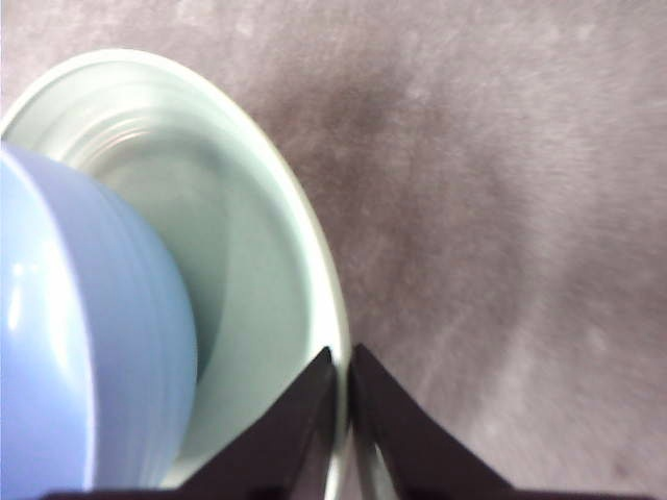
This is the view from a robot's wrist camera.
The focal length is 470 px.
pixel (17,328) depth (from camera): 17.4 cm
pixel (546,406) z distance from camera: 16.3 cm
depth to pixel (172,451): 12.9 cm
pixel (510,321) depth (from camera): 17.4 cm
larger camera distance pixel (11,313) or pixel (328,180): pixel (328,180)
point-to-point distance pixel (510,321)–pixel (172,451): 12.1 cm
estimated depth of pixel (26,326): 17.3 cm
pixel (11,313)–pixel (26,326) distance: 0.8 cm
